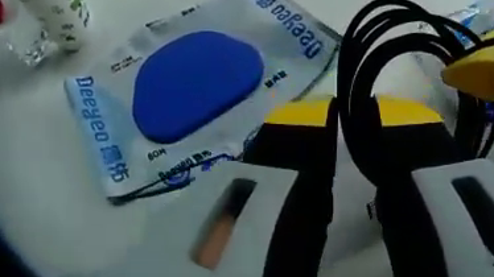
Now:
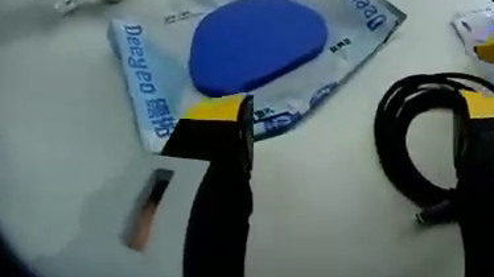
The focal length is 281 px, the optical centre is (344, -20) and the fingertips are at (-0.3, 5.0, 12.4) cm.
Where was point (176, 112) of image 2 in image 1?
[128, 157]
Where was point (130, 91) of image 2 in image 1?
[87, 141]
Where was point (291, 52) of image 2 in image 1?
[226, 90]
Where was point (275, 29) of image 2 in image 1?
[209, 68]
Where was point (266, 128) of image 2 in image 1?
[202, 172]
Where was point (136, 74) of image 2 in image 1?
[90, 125]
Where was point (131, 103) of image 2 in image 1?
[89, 152]
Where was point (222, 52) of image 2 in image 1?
[162, 96]
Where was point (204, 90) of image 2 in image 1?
[149, 136]
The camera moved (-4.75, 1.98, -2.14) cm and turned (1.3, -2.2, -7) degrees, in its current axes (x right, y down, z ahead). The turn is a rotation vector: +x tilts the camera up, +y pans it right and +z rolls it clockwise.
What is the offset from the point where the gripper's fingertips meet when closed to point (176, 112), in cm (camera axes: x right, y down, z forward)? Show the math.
Same point in image 1: (128, 157)
Lens distortion: too large to triangulate
Depth: about 14.0 cm
Right of the camera: about -10.7 cm
Down from the camera: about 8.4 cm
From the fingertips = (right, down, depth) - fingertips = (-10.7, 8.4, 14.0) - (-0.3, 5.0, 12.4) = (-10.4, 3.4, 1.6) cm
Would closing now pinch that exact spot? no
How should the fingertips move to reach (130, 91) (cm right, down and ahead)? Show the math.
Same point in image 1: (87, 141)
Lens distortion: too large to triangulate
Depth: about 13.2 cm
Right of the camera: about -14.0 cm
Down from the camera: about 7.2 cm
From the fingertips = (right, down, depth) - fingertips = (-14.0, 7.2, 13.2) - (-0.3, 5.0, 12.4) = (-13.7, 2.2, 0.8) cm
Would closing now pinch that exact spot? no
